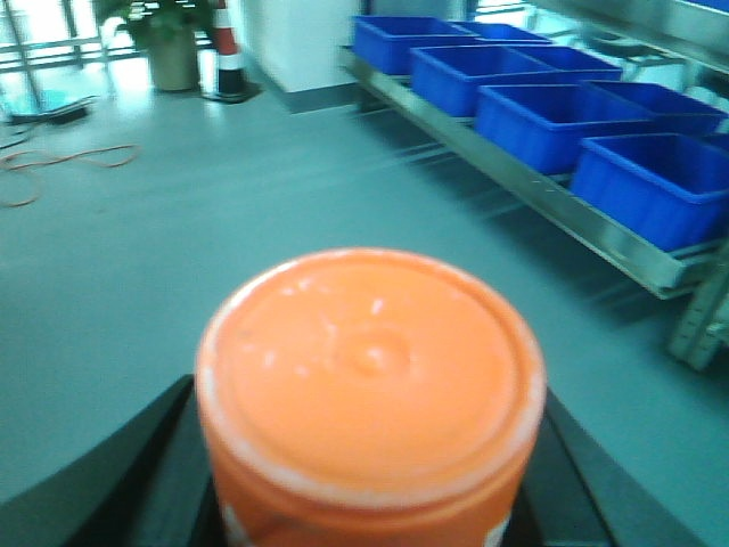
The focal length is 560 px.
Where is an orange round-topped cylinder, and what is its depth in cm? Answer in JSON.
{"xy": [370, 365], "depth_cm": 8.7}
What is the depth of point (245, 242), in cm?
200.1
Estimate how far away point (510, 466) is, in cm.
7.7
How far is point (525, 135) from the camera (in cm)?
177.1
